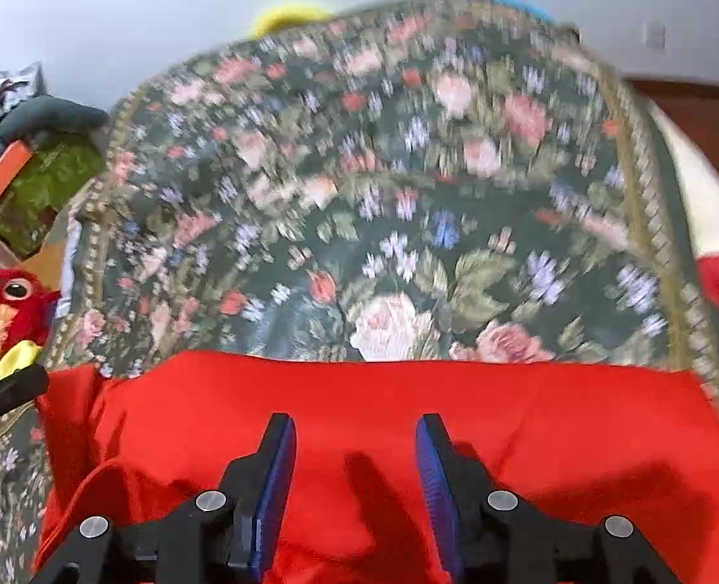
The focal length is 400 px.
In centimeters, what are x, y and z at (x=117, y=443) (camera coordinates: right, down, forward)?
(-17.0, 10.2, 22.3)

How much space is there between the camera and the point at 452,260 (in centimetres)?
21.2

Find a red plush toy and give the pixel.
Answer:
(0,322)

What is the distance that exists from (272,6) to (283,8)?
0.119ft

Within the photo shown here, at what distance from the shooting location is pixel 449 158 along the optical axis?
0.317m

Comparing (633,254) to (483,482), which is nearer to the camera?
(483,482)

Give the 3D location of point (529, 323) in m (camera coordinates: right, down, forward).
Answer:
(0.089, 0.015, 0.193)

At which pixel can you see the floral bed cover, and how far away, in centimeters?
(395, 212), 23.6 centimeters

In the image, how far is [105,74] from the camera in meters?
1.130

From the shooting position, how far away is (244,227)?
0.929ft

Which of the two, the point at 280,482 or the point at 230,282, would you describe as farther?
the point at 230,282

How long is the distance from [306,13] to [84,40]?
857 millimetres

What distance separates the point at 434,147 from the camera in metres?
0.321

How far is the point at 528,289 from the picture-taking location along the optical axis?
200 millimetres

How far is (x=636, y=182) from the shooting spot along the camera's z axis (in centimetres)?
27.3

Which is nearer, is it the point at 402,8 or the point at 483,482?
the point at 483,482

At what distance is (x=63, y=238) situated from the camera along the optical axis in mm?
844

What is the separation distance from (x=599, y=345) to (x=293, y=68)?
49.7cm

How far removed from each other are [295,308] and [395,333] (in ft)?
0.200
